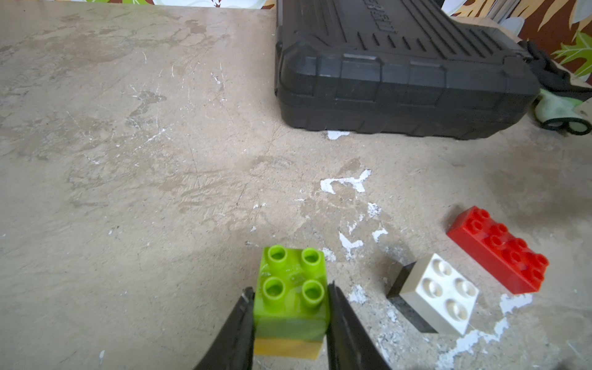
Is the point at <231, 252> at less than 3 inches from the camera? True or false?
false
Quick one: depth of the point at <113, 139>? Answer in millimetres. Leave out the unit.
208
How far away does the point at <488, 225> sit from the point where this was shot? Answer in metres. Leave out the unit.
0.185
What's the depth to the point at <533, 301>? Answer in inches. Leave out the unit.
6.8
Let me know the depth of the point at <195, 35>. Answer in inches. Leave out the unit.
12.9
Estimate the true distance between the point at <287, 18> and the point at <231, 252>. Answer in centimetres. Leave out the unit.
23.2
